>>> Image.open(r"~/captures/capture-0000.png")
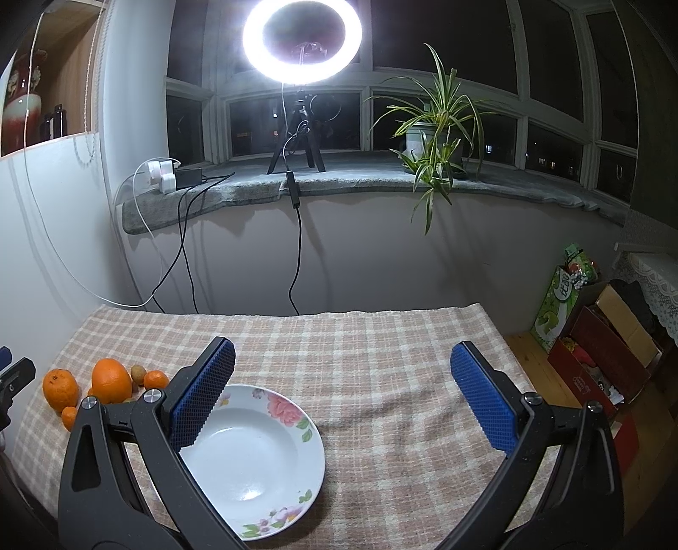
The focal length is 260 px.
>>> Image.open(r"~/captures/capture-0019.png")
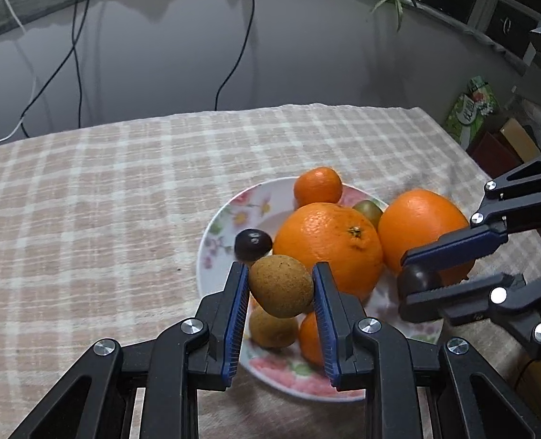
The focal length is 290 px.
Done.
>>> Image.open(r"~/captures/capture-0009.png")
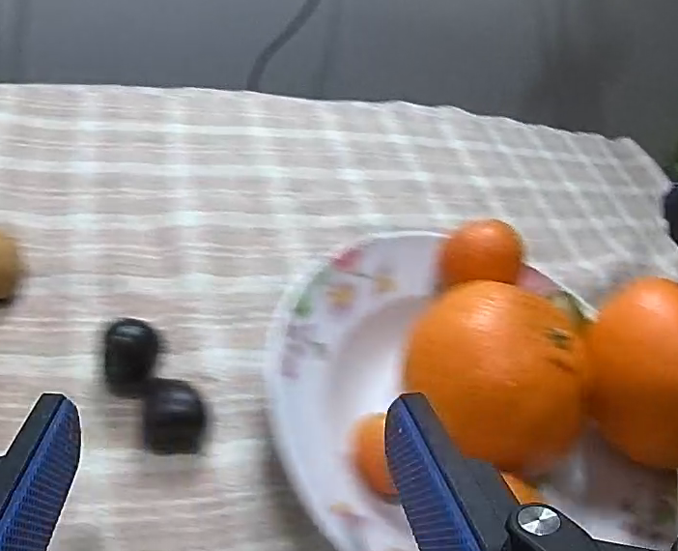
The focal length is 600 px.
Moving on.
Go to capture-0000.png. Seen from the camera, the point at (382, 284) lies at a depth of 57.3 cm.
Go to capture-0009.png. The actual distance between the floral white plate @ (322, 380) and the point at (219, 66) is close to 39.2 cm.
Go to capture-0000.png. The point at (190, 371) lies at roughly 7.8 cm from the camera.
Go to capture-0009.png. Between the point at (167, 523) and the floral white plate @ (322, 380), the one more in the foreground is the point at (167, 523).
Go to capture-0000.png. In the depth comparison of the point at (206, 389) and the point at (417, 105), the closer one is the point at (206, 389).
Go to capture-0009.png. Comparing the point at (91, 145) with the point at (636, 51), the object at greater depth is the point at (636, 51).
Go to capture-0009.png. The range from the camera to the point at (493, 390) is 18.3 cm.
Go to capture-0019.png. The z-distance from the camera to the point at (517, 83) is 75.5 cm.
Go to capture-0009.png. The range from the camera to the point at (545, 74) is 64.4 cm.
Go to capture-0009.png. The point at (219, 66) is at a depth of 51.0 cm.
